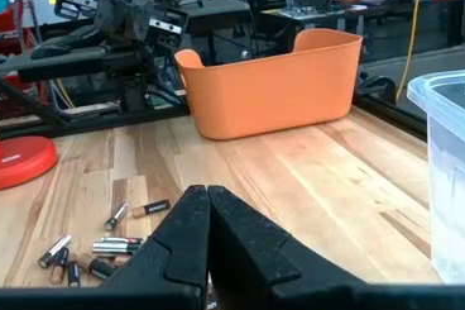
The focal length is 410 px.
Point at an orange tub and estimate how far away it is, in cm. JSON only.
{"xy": [286, 91], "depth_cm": 58.4}
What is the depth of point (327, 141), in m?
0.56
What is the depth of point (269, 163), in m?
0.52
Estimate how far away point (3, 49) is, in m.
2.31
